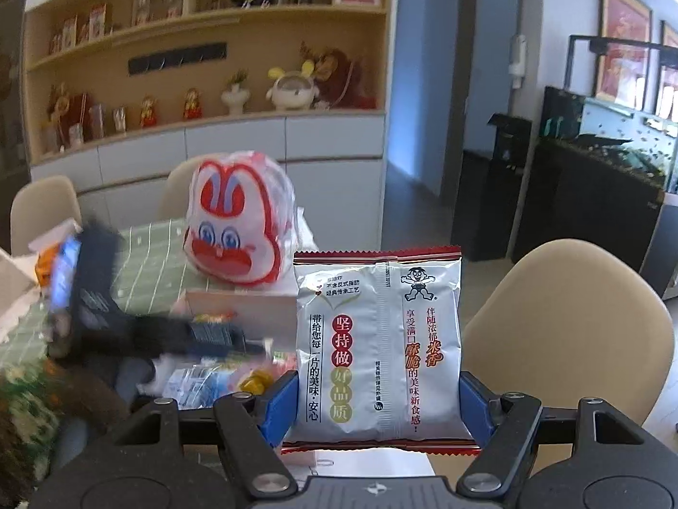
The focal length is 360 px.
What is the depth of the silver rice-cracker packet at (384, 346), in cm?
13.4
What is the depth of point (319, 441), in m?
0.12
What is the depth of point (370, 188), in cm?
158.4
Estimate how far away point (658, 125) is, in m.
1.27
